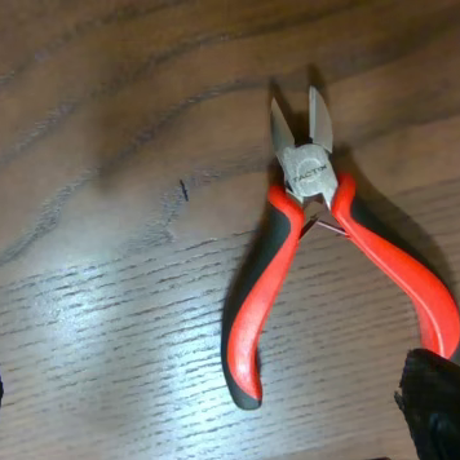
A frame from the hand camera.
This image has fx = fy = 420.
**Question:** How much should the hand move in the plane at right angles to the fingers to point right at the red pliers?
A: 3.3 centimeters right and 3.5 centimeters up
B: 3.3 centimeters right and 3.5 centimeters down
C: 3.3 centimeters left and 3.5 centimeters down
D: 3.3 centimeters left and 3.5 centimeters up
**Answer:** A

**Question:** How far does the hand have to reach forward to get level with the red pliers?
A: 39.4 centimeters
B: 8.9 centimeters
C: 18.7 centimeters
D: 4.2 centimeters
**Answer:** D

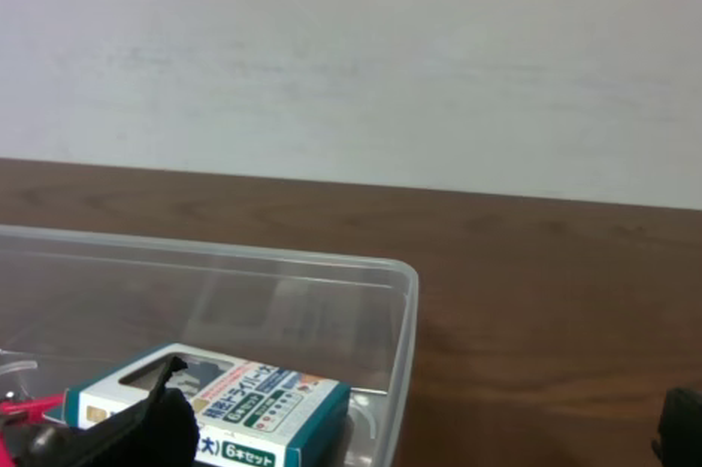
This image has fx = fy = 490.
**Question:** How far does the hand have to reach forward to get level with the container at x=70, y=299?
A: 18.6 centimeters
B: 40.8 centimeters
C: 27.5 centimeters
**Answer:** A

